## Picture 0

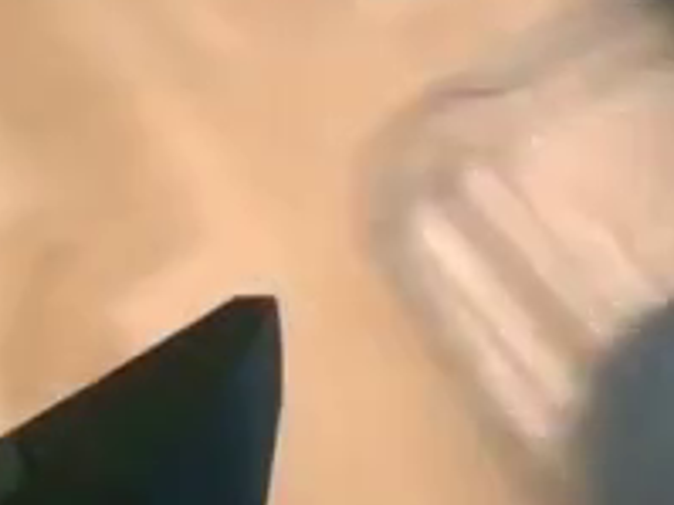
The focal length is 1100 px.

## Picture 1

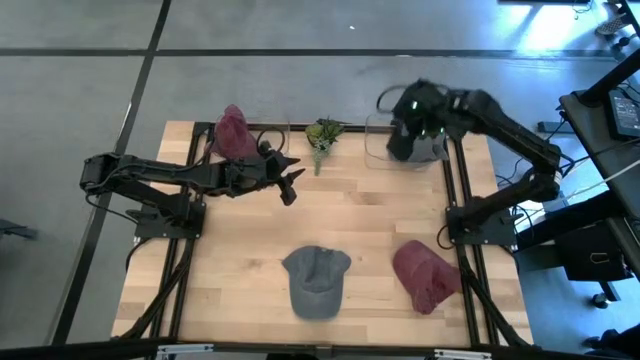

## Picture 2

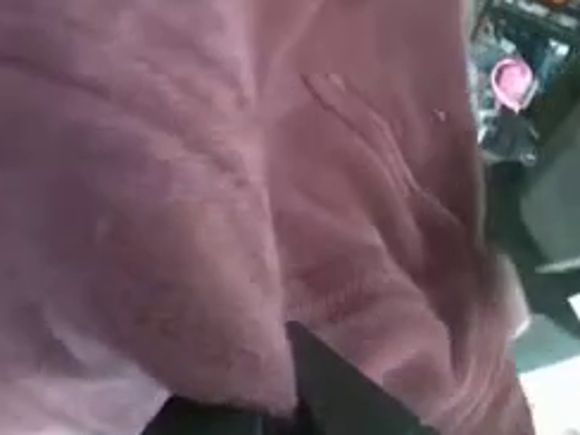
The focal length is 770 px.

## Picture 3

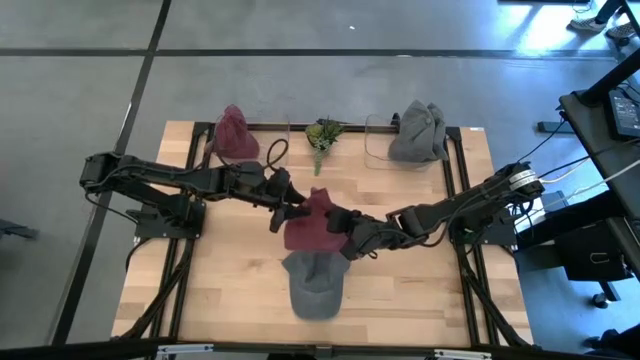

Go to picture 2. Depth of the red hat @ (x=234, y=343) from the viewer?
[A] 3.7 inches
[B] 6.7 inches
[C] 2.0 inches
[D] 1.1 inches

A

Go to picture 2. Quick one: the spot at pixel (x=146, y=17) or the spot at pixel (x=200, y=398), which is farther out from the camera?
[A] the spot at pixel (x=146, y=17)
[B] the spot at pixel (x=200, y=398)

A

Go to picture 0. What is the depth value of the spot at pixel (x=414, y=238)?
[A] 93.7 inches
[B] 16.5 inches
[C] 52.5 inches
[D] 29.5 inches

B

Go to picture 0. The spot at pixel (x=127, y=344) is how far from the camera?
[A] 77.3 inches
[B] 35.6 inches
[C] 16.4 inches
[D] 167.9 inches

C

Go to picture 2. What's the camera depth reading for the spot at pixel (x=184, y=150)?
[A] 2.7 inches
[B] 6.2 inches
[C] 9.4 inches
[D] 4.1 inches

D

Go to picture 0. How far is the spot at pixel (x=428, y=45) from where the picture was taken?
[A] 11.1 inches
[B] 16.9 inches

B

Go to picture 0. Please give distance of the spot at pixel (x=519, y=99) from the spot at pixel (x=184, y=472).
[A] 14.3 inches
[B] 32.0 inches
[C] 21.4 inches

A

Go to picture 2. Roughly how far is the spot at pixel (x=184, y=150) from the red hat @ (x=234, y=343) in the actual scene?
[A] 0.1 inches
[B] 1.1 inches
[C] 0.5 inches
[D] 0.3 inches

B

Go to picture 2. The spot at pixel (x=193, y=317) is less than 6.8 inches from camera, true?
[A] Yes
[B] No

A

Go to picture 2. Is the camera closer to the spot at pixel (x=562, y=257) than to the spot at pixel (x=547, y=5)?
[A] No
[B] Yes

B

